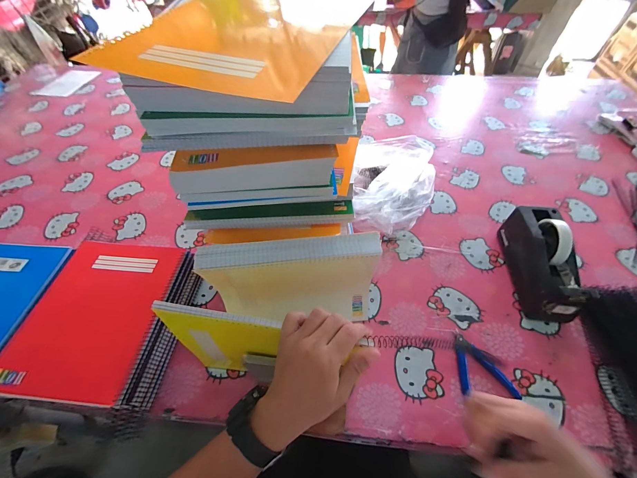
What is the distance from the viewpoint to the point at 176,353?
475 millimetres

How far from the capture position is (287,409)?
0.26 metres

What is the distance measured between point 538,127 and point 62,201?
4.630 ft

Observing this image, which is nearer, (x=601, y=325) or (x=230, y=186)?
(x=230, y=186)

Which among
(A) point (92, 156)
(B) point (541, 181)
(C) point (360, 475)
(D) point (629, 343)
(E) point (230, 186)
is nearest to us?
(E) point (230, 186)

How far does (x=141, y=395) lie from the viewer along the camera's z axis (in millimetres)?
401

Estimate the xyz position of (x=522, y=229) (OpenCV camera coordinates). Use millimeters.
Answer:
(390, -19, 524)

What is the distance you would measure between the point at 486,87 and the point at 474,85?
0.138 ft

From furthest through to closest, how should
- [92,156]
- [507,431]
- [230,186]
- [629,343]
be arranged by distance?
[92,156] > [629,343] > [230,186] > [507,431]

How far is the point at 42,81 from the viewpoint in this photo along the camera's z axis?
1116 millimetres

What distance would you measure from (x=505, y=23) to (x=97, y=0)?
7.466 feet

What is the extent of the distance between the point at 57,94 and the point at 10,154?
39.8 cm

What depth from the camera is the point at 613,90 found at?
1.02 meters

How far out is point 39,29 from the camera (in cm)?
123.8

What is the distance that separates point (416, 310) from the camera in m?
0.51

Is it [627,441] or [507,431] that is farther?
[627,441]

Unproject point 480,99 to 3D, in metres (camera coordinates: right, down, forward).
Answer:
(0.570, -0.490, 0.964)

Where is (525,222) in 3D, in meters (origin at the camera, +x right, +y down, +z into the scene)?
(0.391, -0.030, 0.516)

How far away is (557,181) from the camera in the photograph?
28.26 inches

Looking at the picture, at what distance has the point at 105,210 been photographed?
67.6 cm

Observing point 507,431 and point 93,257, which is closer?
point 507,431

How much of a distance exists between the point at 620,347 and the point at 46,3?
2307 millimetres

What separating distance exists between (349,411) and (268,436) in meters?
0.21
